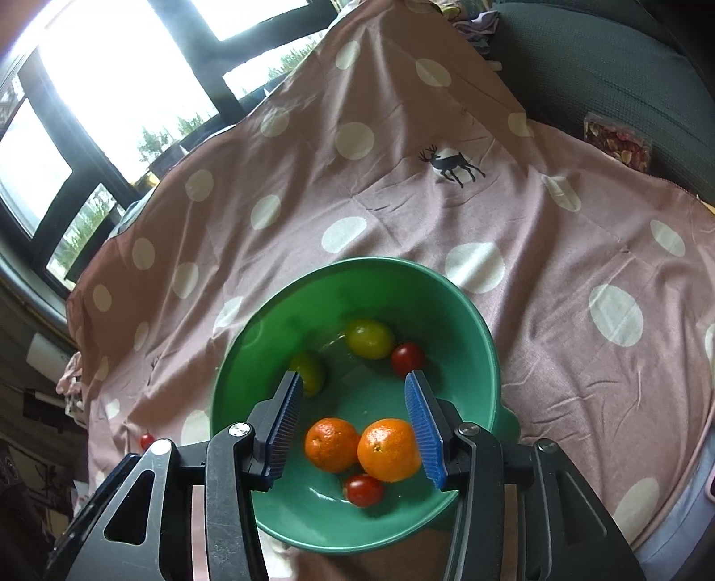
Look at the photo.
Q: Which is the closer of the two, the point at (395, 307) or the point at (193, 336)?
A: point at (395, 307)
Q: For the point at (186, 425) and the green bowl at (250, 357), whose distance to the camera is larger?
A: point at (186, 425)
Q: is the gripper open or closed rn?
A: It's open
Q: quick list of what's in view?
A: gripper, bowl, orange, red and green fruits, dotted cloth, windows
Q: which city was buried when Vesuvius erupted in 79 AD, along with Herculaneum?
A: Pompeii
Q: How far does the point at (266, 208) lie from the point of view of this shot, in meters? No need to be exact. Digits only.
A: 0.44
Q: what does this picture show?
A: A black gripper is held over a green bowl of small round fruits on a pink cloth with pale dots, with windows in the background.
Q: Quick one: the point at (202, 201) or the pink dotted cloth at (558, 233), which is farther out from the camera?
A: point at (202, 201)
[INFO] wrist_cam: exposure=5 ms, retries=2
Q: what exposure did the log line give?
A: The log gives an exposure of 5 ms.
